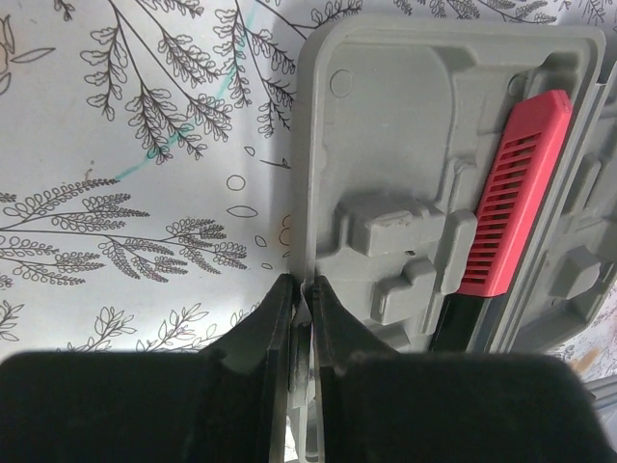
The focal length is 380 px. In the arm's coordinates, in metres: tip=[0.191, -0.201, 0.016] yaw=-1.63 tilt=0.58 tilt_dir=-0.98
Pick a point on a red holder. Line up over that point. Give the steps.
Red holder: at (536, 127)
Where the gripper would land: (291, 271)
Gap right in the image: about 0.095 m
Gap up in the image: about 0.055 m
Image right, in the arm's axes = (cos(yaw), sin(yaw)) = (cos(-1.63), sin(-1.63)) = (-0.059, -0.998)
Image up, in the arm's axes = (-sin(yaw), cos(yaw)) = (0.998, -0.059)
Move = gap right * image right + gap up * image up = 0.095 * (-0.059, -0.998) + 0.055 * (0.998, -0.059) = (0.049, -0.098) m
Goal = tip + move = (0.191, -0.201) + (0.049, -0.098) = (0.240, -0.299) m
Distance to move = sqrt(0.049^2 + (-0.098)^2) = 0.110 m
Lined up to begin with (within 0.02 m)? 0.110 >= 0.02, so no
